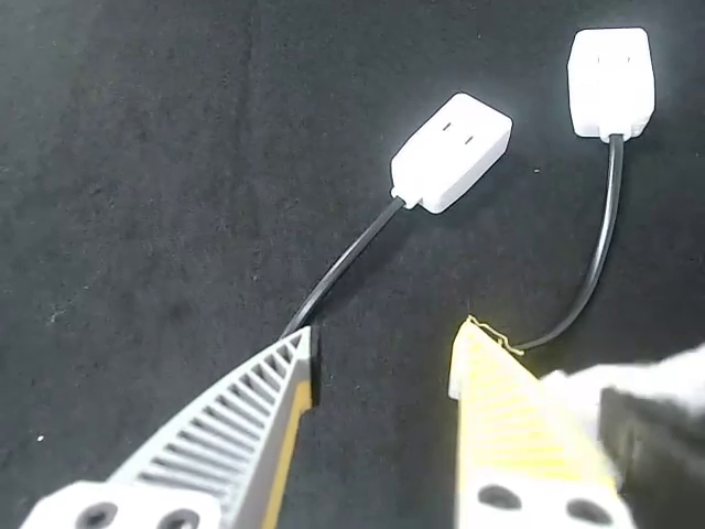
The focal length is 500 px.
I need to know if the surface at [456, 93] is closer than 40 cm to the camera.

yep

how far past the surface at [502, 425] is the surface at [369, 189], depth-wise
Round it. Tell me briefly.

The surface at [369, 189] is farther by 14 cm.

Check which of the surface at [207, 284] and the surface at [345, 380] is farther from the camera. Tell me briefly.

Probably the surface at [207, 284].

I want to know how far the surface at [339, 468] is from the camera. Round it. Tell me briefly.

It's 18 cm away.

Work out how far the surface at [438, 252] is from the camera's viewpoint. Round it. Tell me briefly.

21 cm, roughly.

